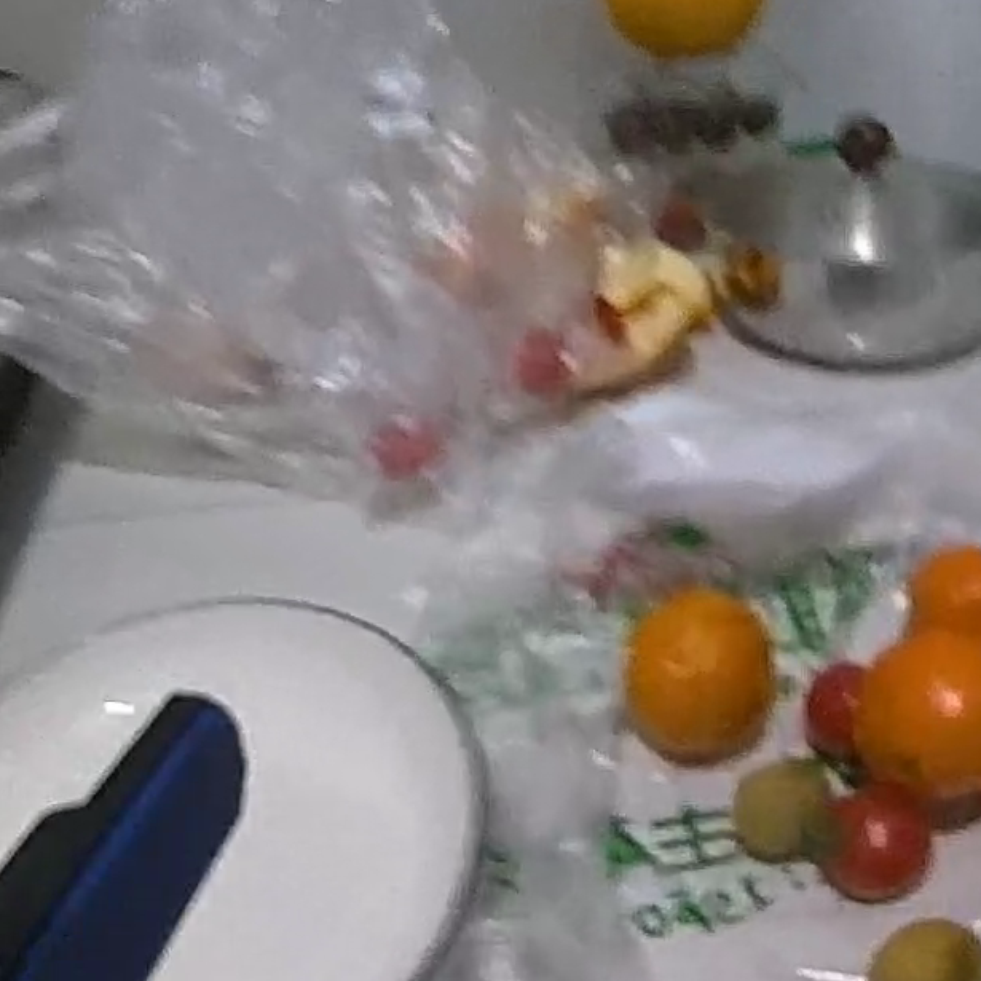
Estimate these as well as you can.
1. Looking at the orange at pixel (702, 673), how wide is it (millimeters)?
40 millimeters
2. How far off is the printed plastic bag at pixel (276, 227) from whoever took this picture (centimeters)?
35.4 centimeters
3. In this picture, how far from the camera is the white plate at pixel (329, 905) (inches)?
8.6 inches
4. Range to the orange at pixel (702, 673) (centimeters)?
24.7 centimeters
